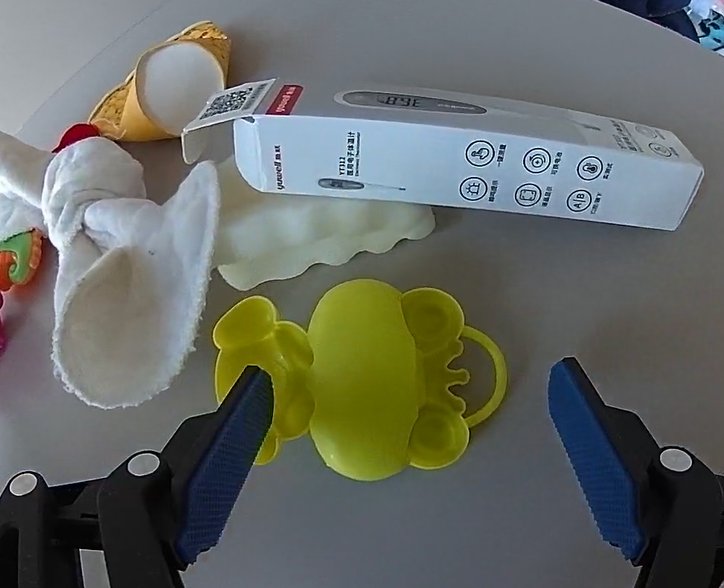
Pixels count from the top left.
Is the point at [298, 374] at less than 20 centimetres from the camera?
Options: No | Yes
Yes
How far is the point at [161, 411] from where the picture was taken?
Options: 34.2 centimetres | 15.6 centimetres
15.6 centimetres
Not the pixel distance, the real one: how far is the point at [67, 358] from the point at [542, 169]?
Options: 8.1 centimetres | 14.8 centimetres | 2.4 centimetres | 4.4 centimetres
14.8 centimetres
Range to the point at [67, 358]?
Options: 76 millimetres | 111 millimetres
111 millimetres
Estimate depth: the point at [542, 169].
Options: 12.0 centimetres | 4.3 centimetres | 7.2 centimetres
12.0 centimetres
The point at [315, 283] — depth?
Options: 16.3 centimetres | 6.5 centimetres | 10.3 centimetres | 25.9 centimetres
16.3 centimetres
